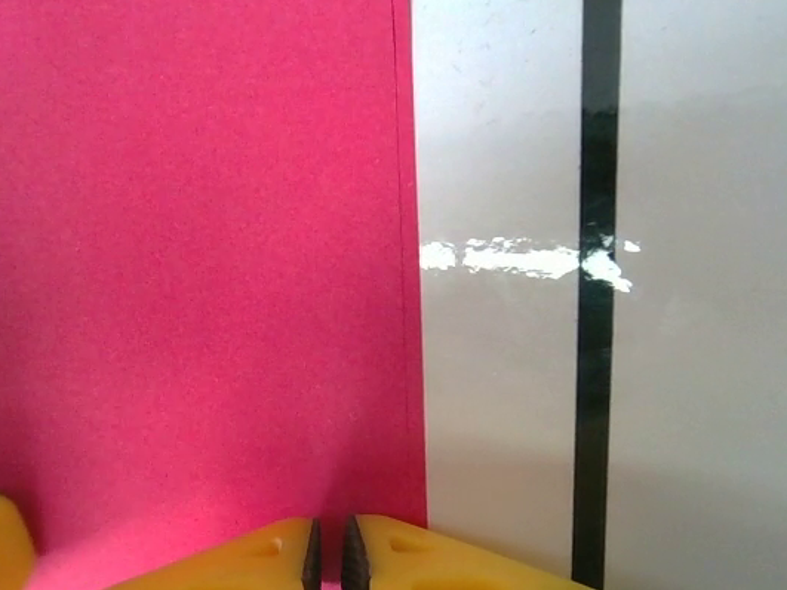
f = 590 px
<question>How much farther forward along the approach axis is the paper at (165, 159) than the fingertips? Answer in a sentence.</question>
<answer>Ignoring sideways offset, the paper at (165, 159) is ahead of the fingertips along the tool axis by 0.024 m.</answer>
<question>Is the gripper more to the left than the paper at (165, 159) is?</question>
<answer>No.</answer>
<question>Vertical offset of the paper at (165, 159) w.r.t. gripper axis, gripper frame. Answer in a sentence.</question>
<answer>In the tool frame, the up-or-down offset from the tool line to the paper at (165, 159) is 0.056 m up.</answer>
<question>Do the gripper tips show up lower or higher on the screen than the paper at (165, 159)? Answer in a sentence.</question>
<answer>In the photo, the gripper tips appear lower than the paper at (165, 159).</answer>
